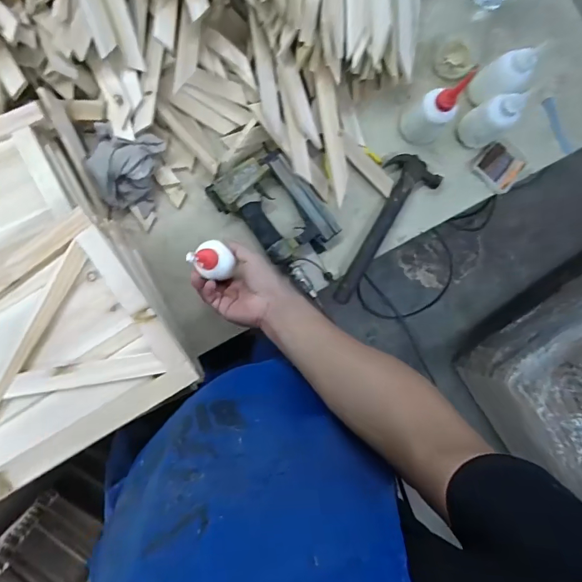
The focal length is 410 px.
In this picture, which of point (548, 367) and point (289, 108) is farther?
point (548, 367)

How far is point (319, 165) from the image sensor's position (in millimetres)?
695

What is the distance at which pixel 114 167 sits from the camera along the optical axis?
598 millimetres

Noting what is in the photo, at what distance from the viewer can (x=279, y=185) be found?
0.68 meters

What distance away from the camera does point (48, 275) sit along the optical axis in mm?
478

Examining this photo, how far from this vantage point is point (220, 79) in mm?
614

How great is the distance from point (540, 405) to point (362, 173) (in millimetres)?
791

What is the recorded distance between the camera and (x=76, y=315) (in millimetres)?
492

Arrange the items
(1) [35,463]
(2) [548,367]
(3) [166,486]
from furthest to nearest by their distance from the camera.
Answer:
(2) [548,367], (1) [35,463], (3) [166,486]

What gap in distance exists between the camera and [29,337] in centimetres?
48.1

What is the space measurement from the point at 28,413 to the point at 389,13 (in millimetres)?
736

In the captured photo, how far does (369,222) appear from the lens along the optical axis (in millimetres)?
713

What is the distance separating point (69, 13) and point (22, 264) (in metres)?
0.34

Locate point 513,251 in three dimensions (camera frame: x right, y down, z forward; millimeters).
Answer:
(779, -142, 1475)

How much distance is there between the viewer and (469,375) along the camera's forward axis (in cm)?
133.5

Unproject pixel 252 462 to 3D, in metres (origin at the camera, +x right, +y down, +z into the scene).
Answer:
(-0.035, 0.152, 0.364)

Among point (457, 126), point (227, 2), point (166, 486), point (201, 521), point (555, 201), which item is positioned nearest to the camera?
point (201, 521)

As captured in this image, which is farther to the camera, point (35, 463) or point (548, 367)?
point (548, 367)

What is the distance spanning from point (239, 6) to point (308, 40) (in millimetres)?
147

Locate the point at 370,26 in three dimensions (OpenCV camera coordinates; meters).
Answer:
(0.115, -0.387, 0.588)

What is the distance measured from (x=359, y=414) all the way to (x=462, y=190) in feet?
1.50

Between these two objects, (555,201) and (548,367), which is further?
(555,201)

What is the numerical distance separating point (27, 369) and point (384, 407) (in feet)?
1.38
